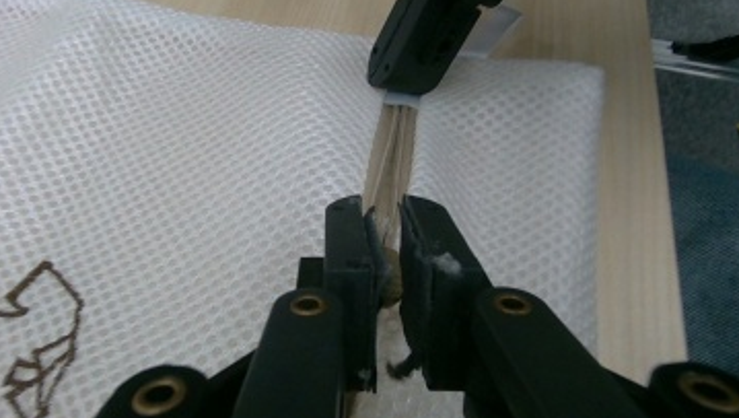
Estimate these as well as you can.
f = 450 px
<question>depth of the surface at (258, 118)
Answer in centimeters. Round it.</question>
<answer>Approximately 17cm.</answer>
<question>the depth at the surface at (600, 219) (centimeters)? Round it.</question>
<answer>Approximately 16cm.</answer>
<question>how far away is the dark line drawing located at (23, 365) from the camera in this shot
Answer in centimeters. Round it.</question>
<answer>Approximately 12cm.</answer>
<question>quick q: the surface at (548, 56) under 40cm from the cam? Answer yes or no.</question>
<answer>Yes.</answer>
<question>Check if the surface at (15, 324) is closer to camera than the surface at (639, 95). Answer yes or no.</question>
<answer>Yes.</answer>
